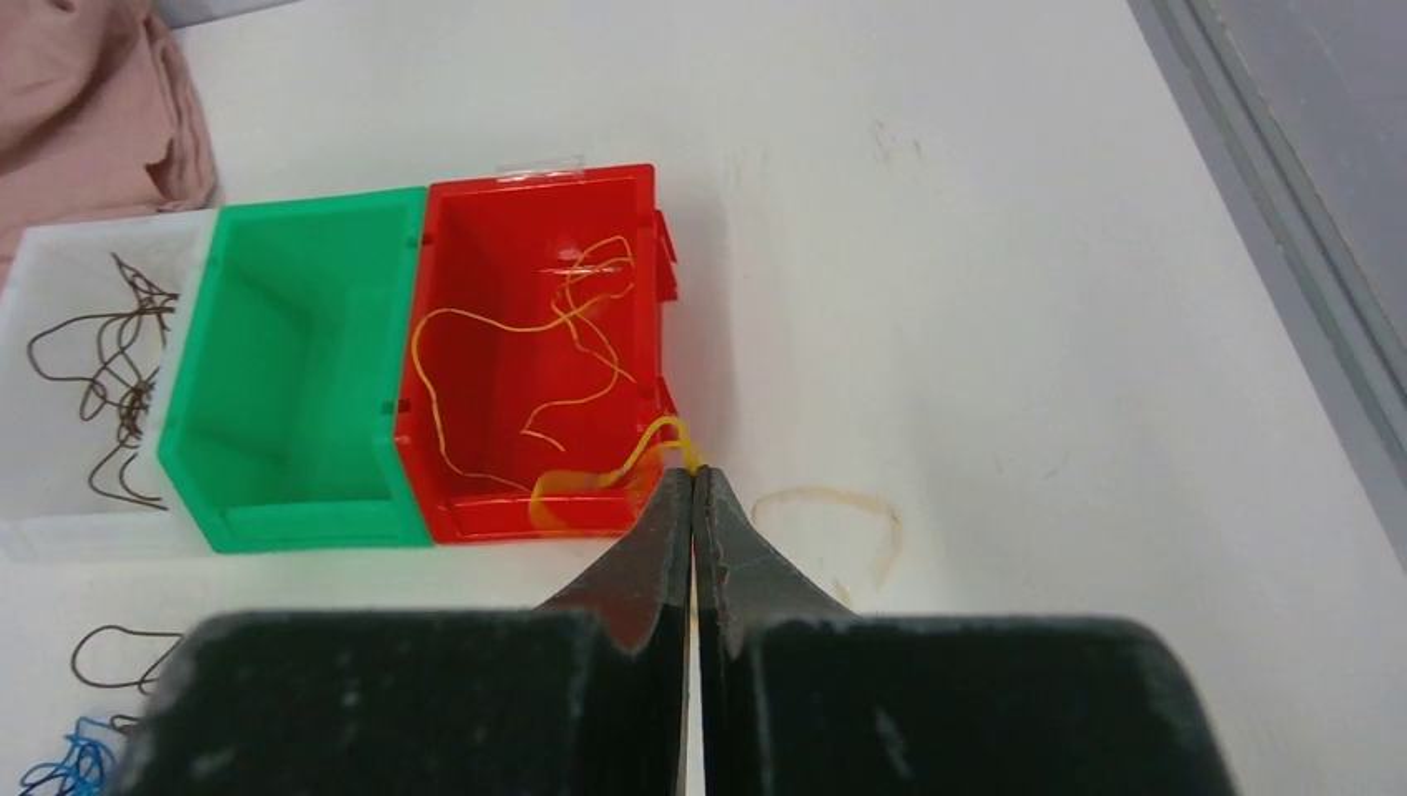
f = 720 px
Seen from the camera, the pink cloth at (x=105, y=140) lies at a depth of 51.3 centimeters.
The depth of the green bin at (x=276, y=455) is 40.1 centimeters.
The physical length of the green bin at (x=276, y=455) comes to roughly 18.1 centimeters.
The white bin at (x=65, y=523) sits 37.3 centimeters from the camera.
